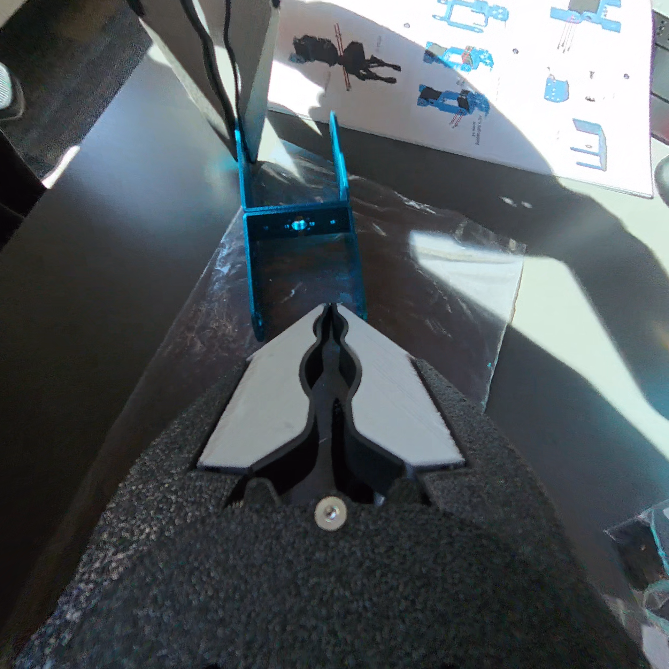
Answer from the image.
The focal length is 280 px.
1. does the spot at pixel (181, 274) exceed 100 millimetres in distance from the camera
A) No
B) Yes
B)
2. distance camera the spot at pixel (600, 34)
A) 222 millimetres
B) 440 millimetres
A)
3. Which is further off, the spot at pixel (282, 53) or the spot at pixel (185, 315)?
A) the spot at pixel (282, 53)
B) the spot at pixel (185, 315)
A)
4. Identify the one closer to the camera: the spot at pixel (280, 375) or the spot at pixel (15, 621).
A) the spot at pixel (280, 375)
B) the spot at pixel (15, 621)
A)
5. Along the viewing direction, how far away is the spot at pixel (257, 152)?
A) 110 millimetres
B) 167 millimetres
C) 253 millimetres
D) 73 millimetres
B)
